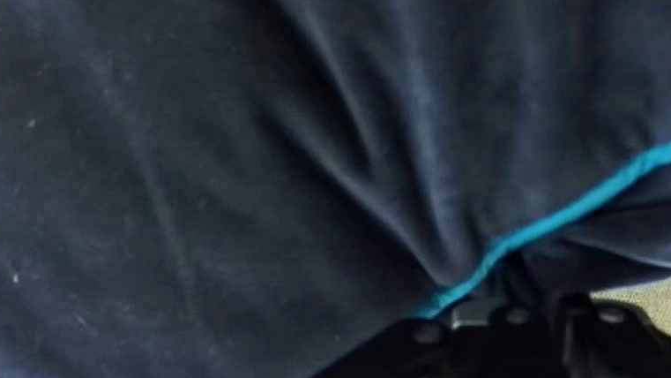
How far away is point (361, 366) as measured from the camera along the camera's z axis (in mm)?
110

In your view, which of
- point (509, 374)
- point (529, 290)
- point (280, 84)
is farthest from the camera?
point (280, 84)

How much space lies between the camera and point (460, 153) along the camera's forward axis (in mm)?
148

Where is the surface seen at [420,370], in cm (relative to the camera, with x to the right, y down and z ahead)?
(1.5, 3.1, 10.9)

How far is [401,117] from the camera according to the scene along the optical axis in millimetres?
151

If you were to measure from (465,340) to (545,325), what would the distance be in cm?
1.6

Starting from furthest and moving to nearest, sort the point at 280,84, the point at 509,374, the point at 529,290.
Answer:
the point at 280,84
the point at 529,290
the point at 509,374

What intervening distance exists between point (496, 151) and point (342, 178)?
1.59 inches

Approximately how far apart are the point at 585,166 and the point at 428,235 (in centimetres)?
4.1

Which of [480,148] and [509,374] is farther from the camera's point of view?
[480,148]

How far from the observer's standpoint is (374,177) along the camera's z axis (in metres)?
0.159

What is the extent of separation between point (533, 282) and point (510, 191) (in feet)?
0.071

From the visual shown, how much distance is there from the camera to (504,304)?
0.131m

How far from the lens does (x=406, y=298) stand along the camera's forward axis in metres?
0.166

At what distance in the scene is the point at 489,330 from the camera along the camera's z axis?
0.121 meters

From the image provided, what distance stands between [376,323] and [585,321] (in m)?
0.061

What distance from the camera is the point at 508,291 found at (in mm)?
142

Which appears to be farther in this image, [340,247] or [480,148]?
[340,247]

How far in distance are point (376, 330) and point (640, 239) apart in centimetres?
7.0

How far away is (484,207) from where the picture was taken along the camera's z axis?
0.151 metres

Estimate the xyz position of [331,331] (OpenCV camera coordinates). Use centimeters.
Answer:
(-0.1, 3.8, 17.3)

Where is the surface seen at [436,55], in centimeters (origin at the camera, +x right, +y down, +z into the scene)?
(2.3, -3.0, 14.3)

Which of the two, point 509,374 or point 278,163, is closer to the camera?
point 509,374
